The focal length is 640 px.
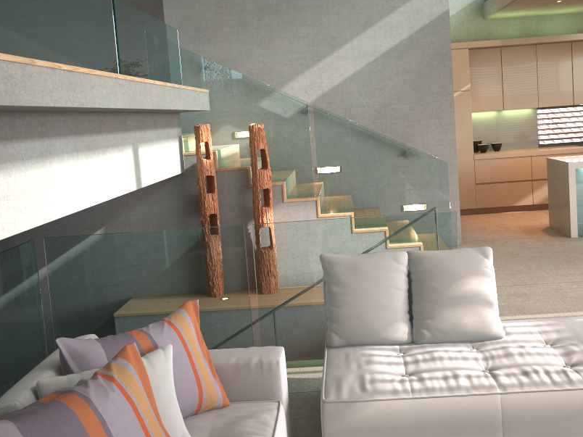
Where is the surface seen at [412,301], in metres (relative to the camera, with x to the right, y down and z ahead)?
(0.67, 0.45, 3.53)

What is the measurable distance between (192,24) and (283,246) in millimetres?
4173

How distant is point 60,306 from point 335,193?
9.28 feet

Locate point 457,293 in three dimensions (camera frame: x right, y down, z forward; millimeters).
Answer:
(890, 402, 3425)

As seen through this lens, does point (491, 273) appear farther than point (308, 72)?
No

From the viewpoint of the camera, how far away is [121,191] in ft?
14.7

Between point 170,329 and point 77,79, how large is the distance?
129 cm

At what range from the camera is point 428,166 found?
614 centimetres

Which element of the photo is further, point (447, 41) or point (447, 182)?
point (447, 41)

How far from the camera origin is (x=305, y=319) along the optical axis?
14.0ft

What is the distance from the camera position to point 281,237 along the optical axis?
4.20 m

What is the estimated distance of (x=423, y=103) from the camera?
7337mm

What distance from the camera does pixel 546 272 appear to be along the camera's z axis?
20.0ft

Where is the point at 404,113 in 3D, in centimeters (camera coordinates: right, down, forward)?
(132, -123, 737)

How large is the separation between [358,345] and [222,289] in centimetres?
114

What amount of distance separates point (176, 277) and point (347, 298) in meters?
1.34

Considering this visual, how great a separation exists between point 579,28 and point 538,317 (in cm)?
648

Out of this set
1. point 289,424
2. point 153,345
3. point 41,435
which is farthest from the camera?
point 289,424

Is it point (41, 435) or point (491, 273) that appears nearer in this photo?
point (41, 435)

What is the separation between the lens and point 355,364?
10.6 feet

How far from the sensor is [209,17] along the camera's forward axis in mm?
7372

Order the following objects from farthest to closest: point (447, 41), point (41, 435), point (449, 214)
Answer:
point (447, 41)
point (449, 214)
point (41, 435)

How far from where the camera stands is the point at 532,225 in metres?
8.37
